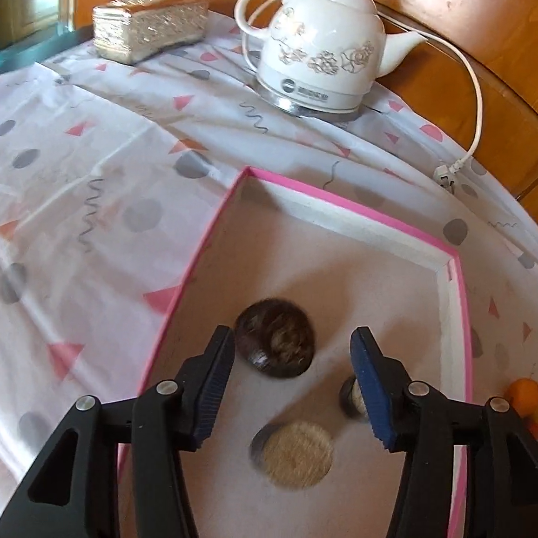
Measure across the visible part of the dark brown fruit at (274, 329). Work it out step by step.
Real size ≈ 4.3 cm
Opposite edges: (270, 297), (280, 379)
Apparent size = √((280 - 270)² + (379 - 297)²) = 83 px
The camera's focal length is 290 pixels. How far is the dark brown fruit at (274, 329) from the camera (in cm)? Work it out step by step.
Depth = focal length · real size / apparent size = 290 · 4.3 / 83 = 15.0 cm
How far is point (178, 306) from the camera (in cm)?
13.3
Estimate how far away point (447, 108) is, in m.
0.338
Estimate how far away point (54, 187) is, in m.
0.167
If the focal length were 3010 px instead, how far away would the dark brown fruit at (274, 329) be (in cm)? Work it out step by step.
Depth = focal length · real size / apparent size = 3010 · 4.3 / 83 = 155.9 cm
